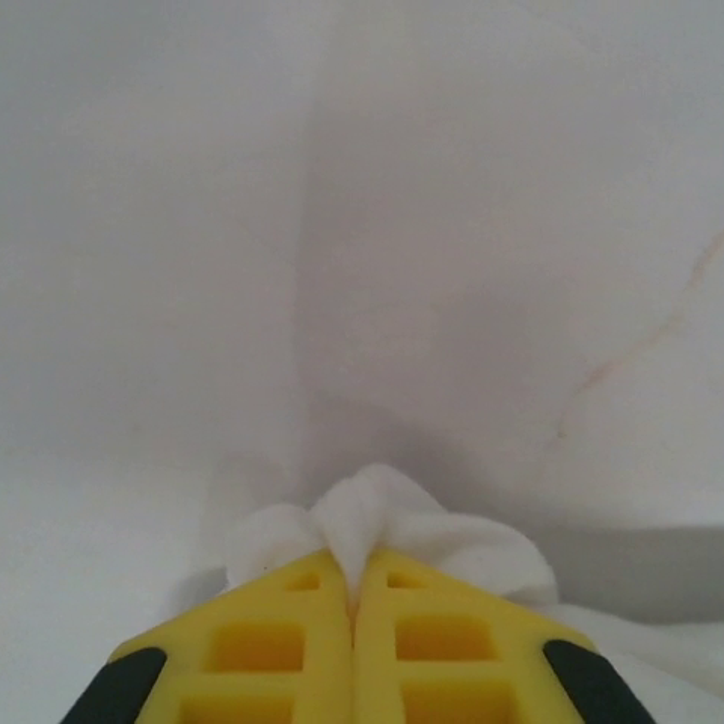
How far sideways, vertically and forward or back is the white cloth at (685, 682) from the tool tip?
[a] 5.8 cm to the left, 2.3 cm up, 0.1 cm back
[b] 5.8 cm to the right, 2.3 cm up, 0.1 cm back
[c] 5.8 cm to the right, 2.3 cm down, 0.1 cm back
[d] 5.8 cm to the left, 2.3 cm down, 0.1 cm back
c
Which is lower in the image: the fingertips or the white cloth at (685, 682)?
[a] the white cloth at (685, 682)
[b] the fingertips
a
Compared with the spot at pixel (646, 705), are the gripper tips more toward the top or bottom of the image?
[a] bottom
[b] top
b
